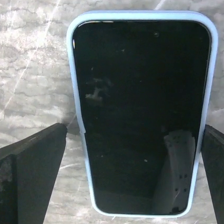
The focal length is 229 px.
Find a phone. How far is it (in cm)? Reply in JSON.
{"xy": [141, 112], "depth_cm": 13.4}
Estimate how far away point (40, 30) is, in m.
0.12
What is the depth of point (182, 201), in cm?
16.9
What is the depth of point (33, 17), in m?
0.12
